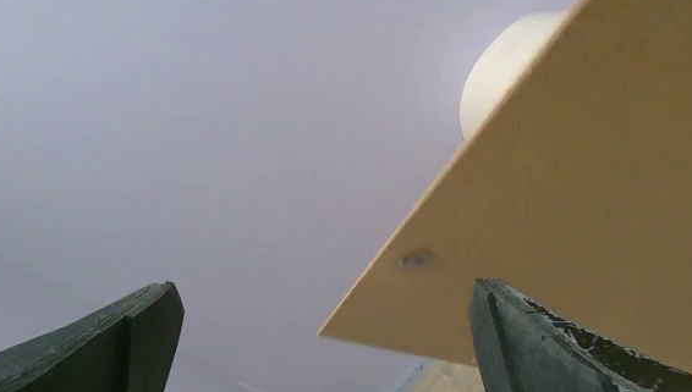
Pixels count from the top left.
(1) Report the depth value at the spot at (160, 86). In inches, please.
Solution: 22
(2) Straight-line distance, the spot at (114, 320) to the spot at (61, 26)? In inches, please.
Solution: 20
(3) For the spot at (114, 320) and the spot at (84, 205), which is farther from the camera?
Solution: spot at (84, 205)
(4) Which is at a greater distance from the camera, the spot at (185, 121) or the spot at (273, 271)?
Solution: spot at (273, 271)
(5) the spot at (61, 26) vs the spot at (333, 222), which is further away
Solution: spot at (333, 222)
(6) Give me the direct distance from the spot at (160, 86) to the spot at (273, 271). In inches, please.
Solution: 10
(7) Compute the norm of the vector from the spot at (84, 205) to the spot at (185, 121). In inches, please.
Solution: 6
